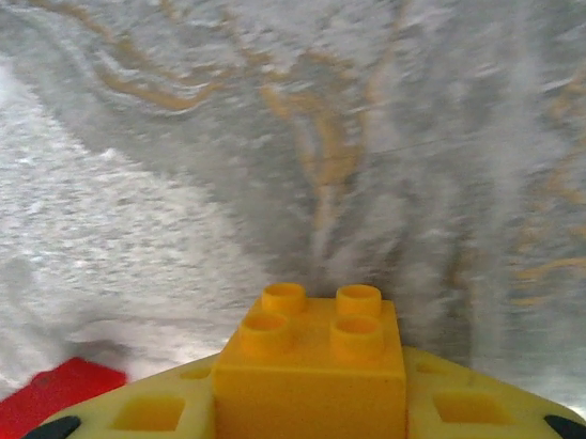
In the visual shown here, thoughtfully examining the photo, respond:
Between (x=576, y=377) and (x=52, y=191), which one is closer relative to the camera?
(x=576, y=377)

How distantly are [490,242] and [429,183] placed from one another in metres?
0.018

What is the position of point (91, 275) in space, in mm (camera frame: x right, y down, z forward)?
(-56, 16, 118)

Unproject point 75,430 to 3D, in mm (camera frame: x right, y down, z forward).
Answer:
(-32, 31, 62)

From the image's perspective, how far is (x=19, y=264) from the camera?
125mm

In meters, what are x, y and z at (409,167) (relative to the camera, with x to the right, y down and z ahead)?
(0.025, -0.011, 0.089)

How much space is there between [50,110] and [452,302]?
11.3cm

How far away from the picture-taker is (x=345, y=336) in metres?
0.071

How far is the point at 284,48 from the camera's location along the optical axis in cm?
9.3

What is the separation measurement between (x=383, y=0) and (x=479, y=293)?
0.215 ft

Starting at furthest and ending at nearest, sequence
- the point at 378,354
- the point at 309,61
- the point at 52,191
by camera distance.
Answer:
the point at 52,191, the point at 309,61, the point at 378,354

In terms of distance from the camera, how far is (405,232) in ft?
0.301

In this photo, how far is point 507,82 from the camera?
0.266 feet

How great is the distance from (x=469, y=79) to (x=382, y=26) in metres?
0.021

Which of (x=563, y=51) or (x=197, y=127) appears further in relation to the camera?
(x=197, y=127)

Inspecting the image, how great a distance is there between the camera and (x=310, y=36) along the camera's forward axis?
0.090 m

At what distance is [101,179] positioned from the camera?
11.2cm

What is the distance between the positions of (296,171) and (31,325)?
0.315 feet

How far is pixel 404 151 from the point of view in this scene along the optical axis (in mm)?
89

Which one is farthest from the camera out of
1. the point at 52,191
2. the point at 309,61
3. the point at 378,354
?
the point at 52,191

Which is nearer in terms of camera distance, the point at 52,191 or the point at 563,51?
the point at 563,51

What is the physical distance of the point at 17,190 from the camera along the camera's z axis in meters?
0.121
